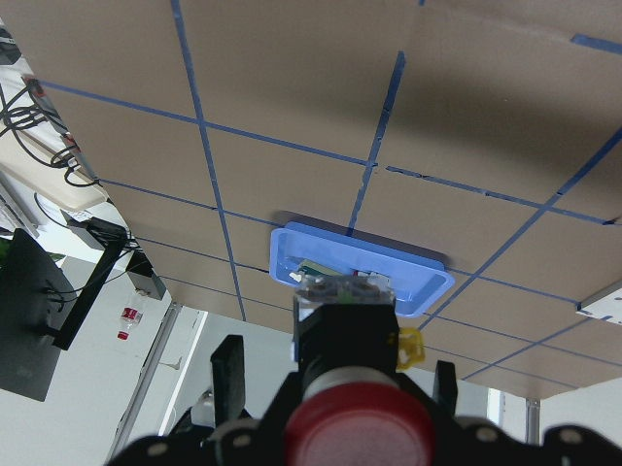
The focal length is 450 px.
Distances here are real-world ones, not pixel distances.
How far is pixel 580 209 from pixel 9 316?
112.9 cm

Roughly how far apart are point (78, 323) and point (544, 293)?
3.673 feet

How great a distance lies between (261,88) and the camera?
20.99 inches

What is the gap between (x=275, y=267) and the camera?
93.5 centimetres

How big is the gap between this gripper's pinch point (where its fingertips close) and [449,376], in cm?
7.3

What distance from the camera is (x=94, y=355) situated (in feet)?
7.055

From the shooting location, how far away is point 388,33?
42.9 centimetres

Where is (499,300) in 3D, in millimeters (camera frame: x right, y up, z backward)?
(359, -130, -872)

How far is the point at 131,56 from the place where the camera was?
0.538 metres

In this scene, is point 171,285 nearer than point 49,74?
No

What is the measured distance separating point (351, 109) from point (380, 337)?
0.417 m

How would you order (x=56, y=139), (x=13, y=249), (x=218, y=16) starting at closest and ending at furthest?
(x=218, y=16)
(x=56, y=139)
(x=13, y=249)

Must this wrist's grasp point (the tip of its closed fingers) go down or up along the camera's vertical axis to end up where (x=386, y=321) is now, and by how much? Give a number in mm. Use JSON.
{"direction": "up", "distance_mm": 27}

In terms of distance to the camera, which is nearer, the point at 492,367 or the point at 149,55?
the point at 149,55

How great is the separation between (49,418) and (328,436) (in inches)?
94.97

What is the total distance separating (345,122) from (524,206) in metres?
0.269

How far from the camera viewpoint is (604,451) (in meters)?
0.099

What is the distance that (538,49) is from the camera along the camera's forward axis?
407 millimetres

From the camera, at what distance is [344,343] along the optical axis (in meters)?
0.149

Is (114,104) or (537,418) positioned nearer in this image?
(114,104)

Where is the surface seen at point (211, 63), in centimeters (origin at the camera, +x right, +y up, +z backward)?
(-11.6, 19.4, -51.7)

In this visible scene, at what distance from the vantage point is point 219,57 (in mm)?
507

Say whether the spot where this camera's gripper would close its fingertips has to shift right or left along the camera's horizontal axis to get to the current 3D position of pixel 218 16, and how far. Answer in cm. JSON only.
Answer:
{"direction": "left", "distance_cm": 10.8}

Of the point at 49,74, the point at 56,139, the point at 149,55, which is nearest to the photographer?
the point at 149,55

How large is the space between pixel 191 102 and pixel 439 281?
1.706 feet

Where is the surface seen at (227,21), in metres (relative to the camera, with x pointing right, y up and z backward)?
(-0.087, 0.216, -0.462)

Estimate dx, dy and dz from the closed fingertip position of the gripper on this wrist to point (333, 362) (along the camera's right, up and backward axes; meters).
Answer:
(-0.005, 0.017, 0.017)
